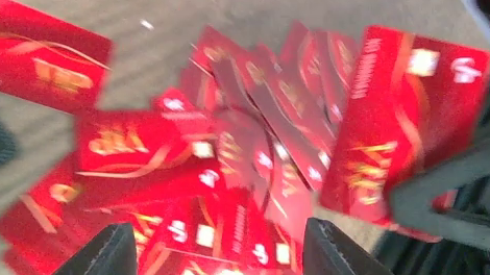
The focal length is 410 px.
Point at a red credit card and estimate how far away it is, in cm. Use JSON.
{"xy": [418, 89], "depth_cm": 17.3}
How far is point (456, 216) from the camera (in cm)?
16.2
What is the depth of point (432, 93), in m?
0.172
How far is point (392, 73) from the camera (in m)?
0.175
